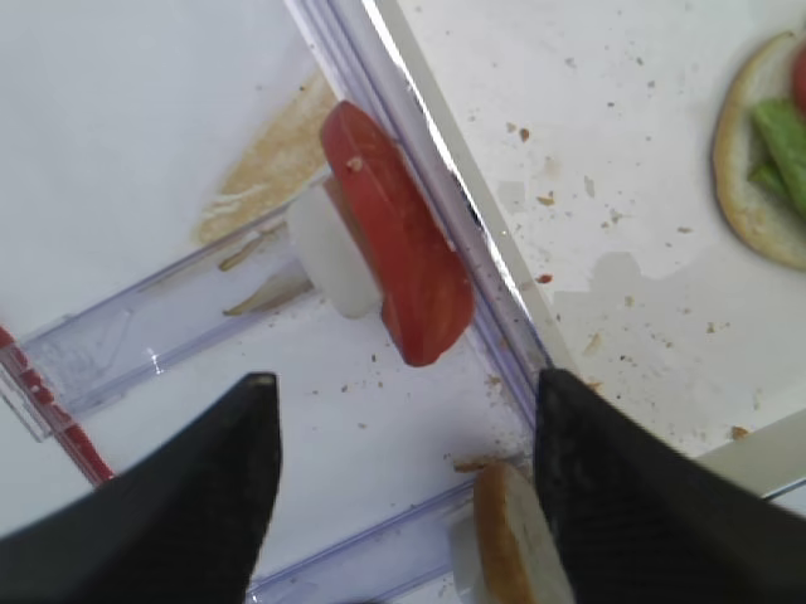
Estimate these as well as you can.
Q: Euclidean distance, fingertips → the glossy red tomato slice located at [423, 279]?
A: Right now, the glossy red tomato slice located at [423, 279] is 6.4 centimetres from the gripper tips.
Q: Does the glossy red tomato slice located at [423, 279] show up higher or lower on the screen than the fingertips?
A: In the image, the glossy red tomato slice located at [423, 279] appears higher than the fingertips.
